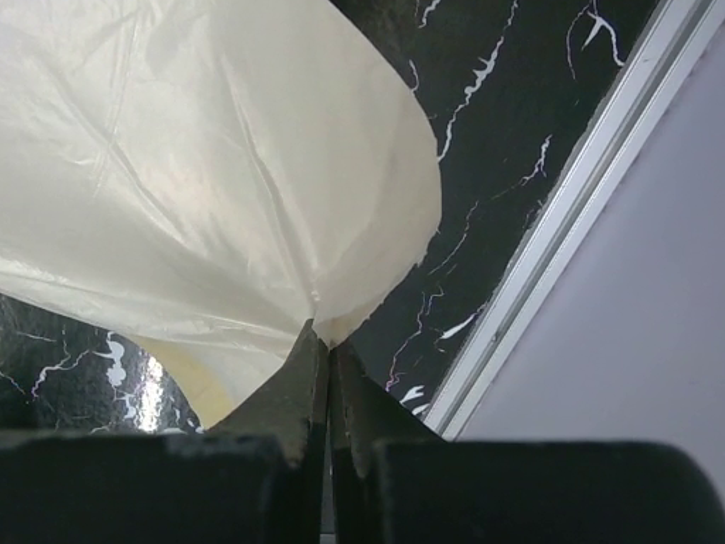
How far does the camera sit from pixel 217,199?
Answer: 17.4 cm
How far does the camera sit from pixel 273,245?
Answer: 16.8 cm
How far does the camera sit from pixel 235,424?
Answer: 8.3 cm
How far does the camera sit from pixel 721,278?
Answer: 21.5 cm
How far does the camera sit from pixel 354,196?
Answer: 16.1 cm
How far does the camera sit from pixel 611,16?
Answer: 17.8 cm
